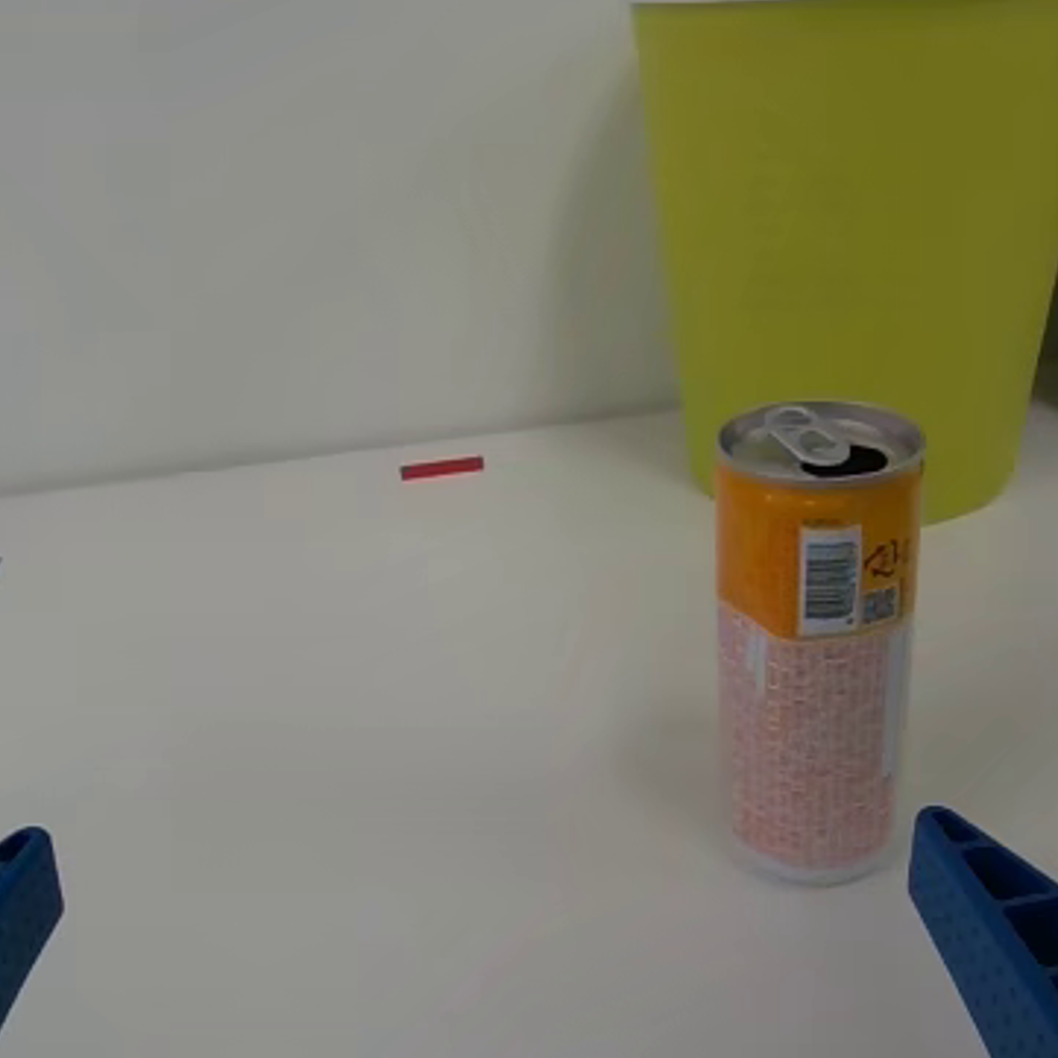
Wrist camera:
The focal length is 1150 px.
**camera to the can distance pls
No need to be exact.**
11 in.

**Width across the can, please. No need to be exact.**
2 in.

**The can: how long? No need to be exact.**
5 in.

